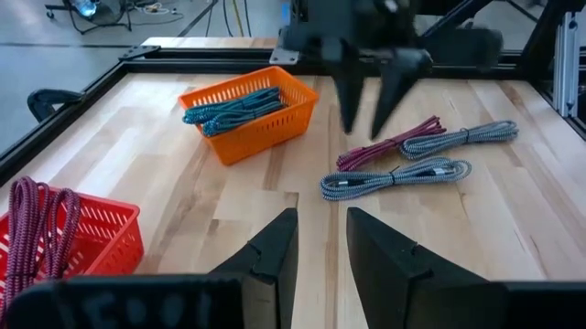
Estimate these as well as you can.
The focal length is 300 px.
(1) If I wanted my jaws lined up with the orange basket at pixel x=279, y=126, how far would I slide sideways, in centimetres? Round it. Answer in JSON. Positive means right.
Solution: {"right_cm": -3}
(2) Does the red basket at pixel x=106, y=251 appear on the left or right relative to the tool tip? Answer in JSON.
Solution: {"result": "left"}
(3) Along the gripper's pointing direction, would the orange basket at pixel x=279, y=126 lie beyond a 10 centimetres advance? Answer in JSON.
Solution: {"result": true}
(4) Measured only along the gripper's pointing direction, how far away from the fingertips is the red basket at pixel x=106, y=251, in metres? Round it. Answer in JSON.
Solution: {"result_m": 0.09}
